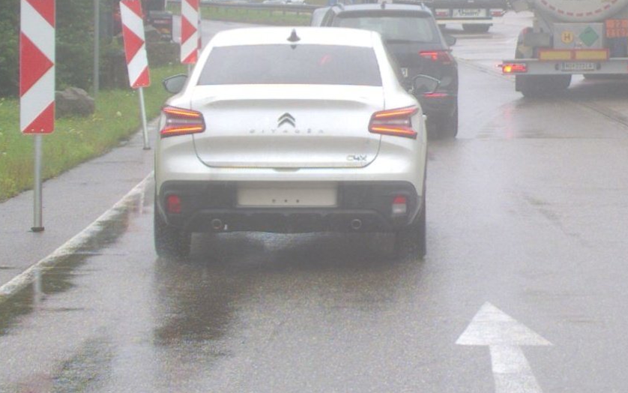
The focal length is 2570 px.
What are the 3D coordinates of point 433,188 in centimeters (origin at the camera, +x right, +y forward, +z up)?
(74, 1580, 5)

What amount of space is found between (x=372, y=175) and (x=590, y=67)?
25085 millimetres

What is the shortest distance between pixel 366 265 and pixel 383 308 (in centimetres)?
43

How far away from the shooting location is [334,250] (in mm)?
15663

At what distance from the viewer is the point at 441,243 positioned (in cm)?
1564

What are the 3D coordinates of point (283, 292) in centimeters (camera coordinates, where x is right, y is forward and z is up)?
(-18, 1557, -58)

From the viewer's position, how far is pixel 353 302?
15575 mm

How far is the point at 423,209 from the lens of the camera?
15.7 meters

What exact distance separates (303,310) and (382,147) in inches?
42.9

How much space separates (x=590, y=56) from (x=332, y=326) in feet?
82.7

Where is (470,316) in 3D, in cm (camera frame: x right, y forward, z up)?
(92, 1520, -71)

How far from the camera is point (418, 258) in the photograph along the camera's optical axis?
15.6 m

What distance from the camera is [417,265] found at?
15.9m

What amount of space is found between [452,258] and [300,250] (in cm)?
96

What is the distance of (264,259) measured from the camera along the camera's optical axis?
1562 cm

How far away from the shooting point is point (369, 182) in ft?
51.1

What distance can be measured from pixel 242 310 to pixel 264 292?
3.30 metres

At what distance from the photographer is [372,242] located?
51.4ft
